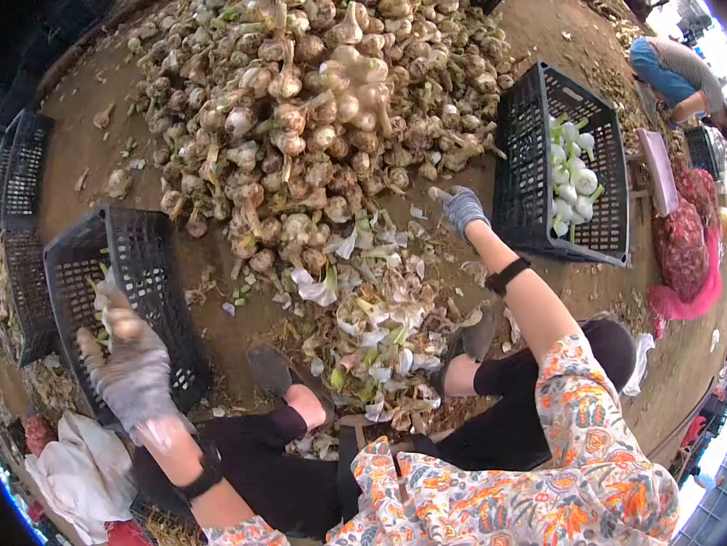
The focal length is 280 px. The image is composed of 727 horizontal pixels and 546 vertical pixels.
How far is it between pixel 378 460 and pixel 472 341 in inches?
15.80

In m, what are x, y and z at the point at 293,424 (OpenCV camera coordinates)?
(-0.175, 0.366, 0.593)

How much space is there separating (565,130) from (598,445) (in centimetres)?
77.2

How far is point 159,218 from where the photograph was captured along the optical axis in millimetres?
508

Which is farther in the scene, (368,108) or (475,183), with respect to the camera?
(475,183)

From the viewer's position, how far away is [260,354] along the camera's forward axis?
0.57 metres

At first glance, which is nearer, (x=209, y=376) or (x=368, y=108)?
(x=368, y=108)

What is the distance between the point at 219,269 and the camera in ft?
1.91

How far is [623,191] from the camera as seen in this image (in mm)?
438

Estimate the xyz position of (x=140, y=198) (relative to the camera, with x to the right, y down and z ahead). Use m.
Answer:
(-0.596, -0.199, 0.544)

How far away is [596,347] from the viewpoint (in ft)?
0.97

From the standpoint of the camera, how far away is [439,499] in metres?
0.20

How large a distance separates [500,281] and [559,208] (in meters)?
0.39

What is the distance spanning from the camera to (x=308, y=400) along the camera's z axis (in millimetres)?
540

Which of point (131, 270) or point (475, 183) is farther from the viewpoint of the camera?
point (475, 183)

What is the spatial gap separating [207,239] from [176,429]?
0.49 meters

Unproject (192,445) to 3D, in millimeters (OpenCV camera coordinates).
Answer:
(-170, 167, 196)

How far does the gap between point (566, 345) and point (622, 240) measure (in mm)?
472

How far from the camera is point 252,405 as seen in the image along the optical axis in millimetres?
598

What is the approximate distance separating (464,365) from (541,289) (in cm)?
33.4

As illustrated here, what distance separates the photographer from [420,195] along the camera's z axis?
2.018ft
